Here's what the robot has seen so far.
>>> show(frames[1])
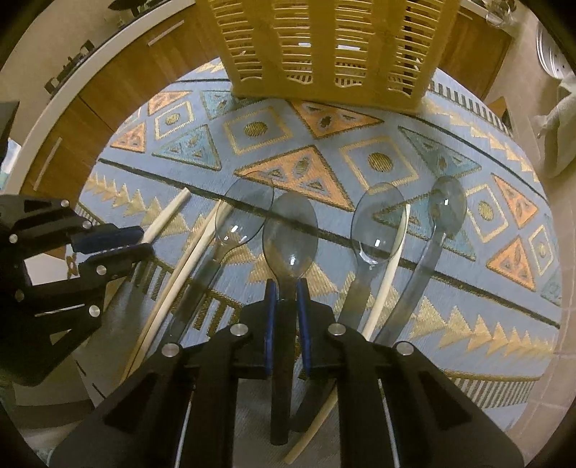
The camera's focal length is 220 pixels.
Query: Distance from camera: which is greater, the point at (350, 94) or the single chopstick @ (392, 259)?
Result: the point at (350, 94)
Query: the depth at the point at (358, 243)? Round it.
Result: approximately 0.14 m
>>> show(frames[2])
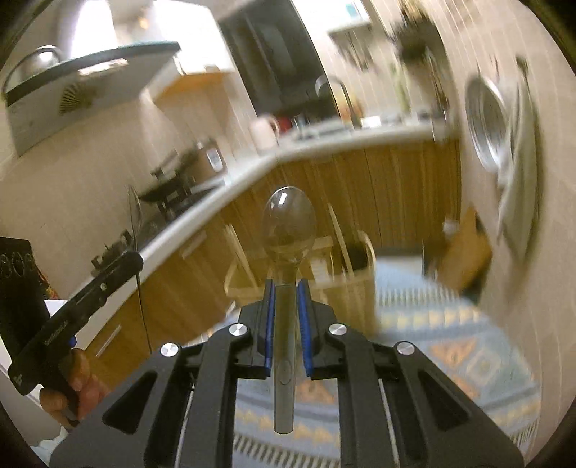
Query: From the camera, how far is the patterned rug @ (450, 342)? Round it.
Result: approximately 0.24 m
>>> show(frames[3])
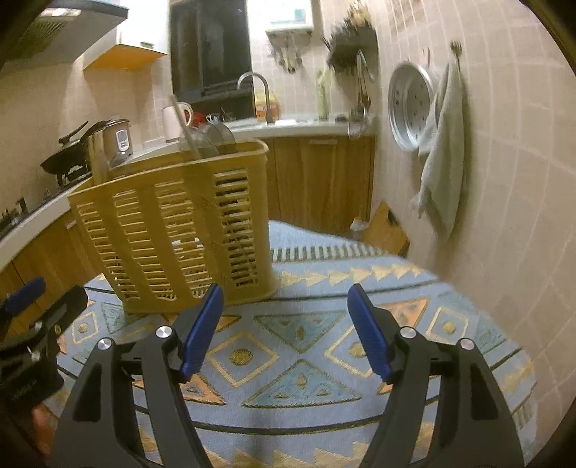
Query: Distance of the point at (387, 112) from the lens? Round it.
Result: approximately 0.78 m
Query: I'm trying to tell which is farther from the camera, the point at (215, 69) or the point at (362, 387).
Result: the point at (215, 69)
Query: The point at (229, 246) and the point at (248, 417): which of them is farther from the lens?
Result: the point at (229, 246)
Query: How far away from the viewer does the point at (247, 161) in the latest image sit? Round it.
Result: approximately 0.15 m
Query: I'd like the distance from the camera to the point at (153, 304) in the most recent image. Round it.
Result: approximately 0.19 m
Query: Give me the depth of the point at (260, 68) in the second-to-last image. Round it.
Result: approximately 1.51 m
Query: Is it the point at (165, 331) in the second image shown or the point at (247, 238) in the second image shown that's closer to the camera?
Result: the point at (165, 331) in the second image shown
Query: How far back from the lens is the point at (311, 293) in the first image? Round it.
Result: approximately 0.13 m
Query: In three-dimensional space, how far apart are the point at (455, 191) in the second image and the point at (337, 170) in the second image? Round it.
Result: approximately 0.70 m
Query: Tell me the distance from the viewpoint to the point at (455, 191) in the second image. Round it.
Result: approximately 0.94 m
